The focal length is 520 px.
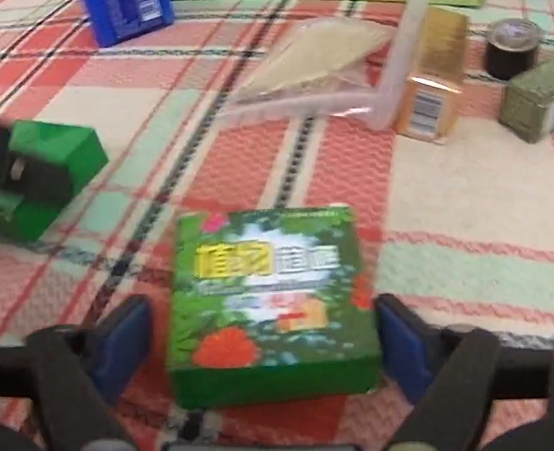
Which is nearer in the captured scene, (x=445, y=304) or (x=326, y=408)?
(x=326, y=408)

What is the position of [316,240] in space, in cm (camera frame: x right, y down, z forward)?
(1.2, 0.5, 15.2)

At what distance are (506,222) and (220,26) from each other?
0.229 m

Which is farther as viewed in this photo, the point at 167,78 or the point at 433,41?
the point at 167,78

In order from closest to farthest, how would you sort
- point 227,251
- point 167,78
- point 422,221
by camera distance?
point 227,251, point 422,221, point 167,78

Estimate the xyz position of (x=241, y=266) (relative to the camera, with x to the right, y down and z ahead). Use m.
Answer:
(-0.010, 0.012, 0.146)

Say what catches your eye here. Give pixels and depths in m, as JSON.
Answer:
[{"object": "leafy-printed green box", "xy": [269, 299], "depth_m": 0.138}]

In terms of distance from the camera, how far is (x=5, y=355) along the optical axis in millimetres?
83

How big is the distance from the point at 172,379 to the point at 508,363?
0.080m

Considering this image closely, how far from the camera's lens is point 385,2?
328mm

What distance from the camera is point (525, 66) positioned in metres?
0.254

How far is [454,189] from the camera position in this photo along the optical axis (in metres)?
0.206

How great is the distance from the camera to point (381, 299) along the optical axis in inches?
5.33

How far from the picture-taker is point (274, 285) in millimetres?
141

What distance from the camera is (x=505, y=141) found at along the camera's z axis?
0.224m

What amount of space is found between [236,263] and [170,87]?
168 mm

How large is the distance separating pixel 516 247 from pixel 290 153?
10.6 cm

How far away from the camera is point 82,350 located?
0.329ft
